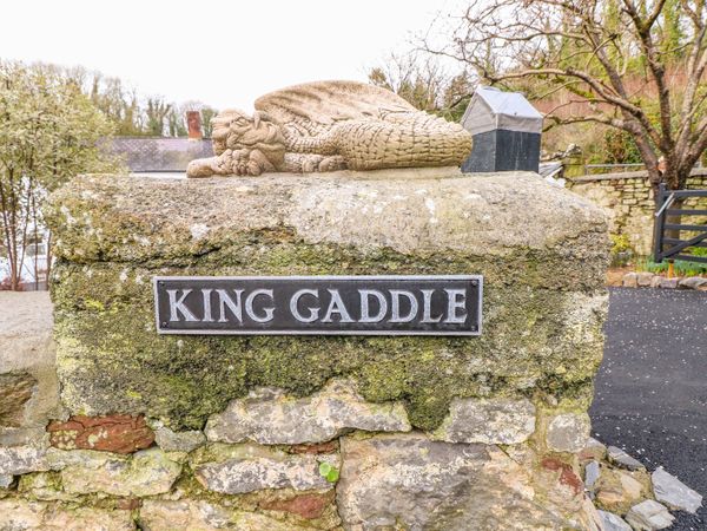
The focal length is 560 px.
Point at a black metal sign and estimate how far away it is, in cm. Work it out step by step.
Pixel: (321, 306)
Edges: (156, 306), (478, 306)
Size in the image = 478 - 156 = 322 px
Real size ≈ 42.2 cm
Depth = focal length * real size / size in the image = 560 * 42.2 / 322 = 73.4 cm
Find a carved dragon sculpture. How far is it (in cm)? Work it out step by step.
Pixel: (330, 133)
Edges: (189, 164), (462, 129)
Size in the image = sqrt((462 - 189)^2 + (164 - 129)^2) = 275 px
Real size ≈ 46.2 cm
Depth = focal length * real size / size in the image = 560 * 46.2 / 275 = 94.1 cm
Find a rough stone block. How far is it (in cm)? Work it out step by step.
Pixel: (325, 246)
Edges: (57, 293), (599, 283)
Size in the image = sqrt((599 - 57)^2 + (293 - 283)^2) = 542 px
Real size ≈ 72.1 cm
Depth = focal length * real size / size in the image = 560 * 72.1 / 542 = 74.5 cm
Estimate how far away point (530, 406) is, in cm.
74.9
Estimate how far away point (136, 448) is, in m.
0.783
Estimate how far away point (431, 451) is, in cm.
76.3
